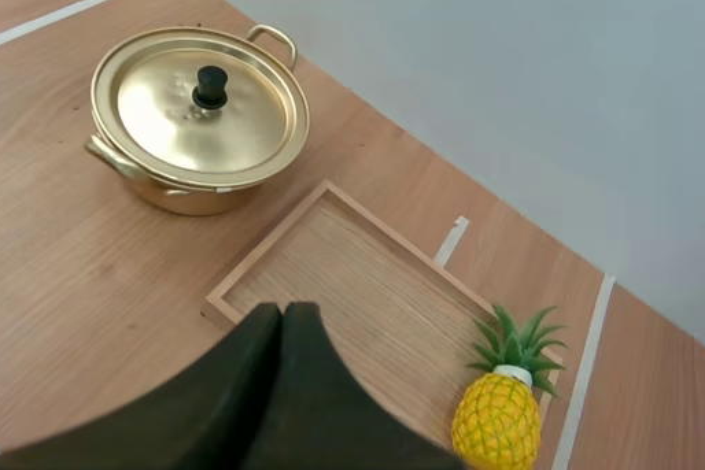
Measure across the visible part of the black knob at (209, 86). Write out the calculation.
Actual size ≈ 3.4 cm
Edge pixels: (209, 66), (209, 110)
Size in the image = 110 − 66 = 44 px
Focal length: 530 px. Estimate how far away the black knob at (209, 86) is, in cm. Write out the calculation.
Depth = focal length × actual size / size in the image = 530 × 3.4 / 44 = 41.0 cm
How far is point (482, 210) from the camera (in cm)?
56.1
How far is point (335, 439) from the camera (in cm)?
5.8
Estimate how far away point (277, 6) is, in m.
0.59
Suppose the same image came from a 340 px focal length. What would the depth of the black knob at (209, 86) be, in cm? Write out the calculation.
Depth = focal length × actual size / size in the image = 340 × 3.4 / 44 = 26.3 cm
